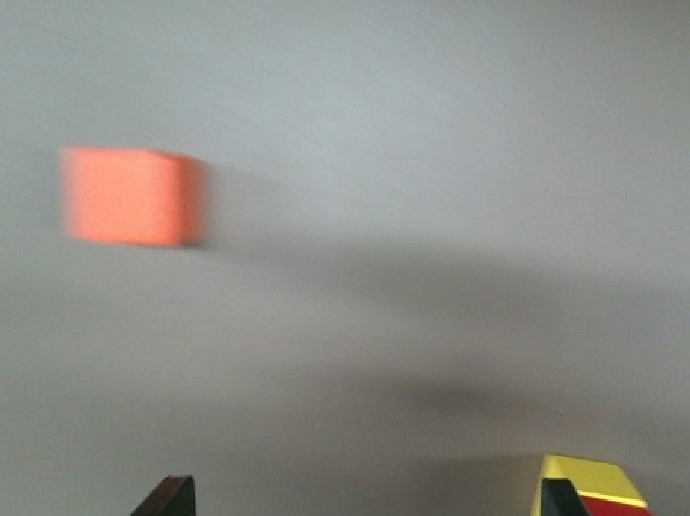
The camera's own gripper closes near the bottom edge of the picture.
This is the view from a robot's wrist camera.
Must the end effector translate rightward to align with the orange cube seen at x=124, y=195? No.
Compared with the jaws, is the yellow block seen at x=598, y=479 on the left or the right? right
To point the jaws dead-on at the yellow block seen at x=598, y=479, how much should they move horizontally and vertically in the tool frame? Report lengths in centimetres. 13.0 to the right and 8.5 down
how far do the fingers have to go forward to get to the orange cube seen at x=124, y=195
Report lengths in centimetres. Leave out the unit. 16.0
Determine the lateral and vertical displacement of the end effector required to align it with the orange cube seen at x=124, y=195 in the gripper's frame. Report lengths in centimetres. 14.3 to the left and 8.9 up
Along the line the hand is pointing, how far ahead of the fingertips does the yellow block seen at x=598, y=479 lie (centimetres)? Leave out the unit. 19.2
